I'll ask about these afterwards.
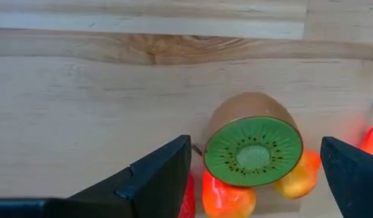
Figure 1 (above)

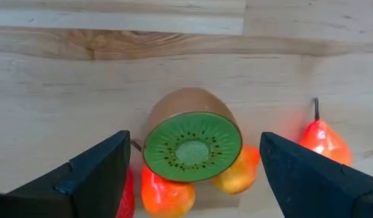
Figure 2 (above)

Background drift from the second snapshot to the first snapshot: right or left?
right
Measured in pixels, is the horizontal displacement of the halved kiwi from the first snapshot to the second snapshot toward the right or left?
left
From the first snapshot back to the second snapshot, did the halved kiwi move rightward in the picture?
no
